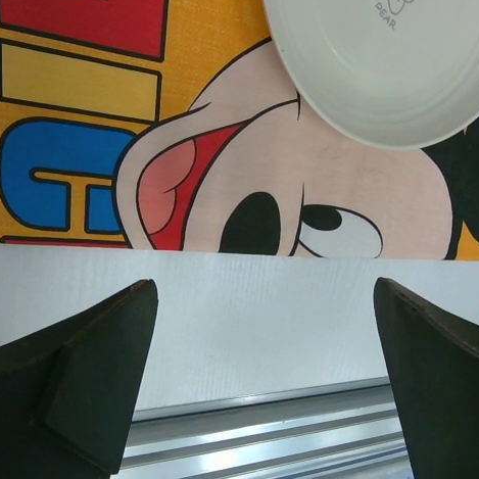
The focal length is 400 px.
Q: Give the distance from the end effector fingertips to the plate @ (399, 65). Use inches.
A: 7.4 in
